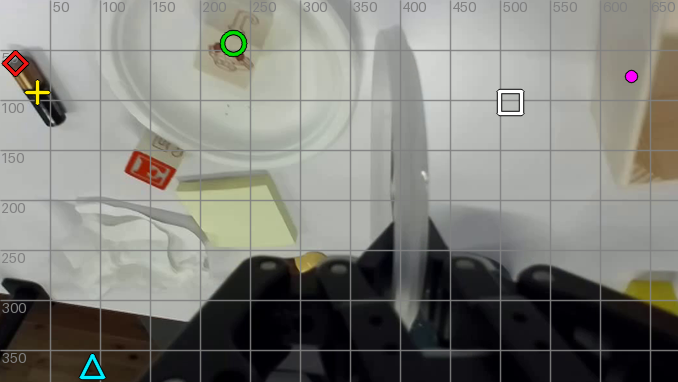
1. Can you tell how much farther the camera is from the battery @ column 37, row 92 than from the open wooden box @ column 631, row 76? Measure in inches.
roughly 3.3 inches
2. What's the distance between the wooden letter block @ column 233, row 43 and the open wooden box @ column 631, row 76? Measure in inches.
roughly 7.3 inches
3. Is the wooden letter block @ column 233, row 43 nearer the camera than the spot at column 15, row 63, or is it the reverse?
the wooden letter block @ column 233, row 43
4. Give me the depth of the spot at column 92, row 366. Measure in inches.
roughly 78.6 inches
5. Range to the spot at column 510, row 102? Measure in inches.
roughly 11.2 inches
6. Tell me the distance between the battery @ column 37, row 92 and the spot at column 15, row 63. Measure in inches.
roughly 0.8 inches
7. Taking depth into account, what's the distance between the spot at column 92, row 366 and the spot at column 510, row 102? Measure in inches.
roughly 87.3 inches
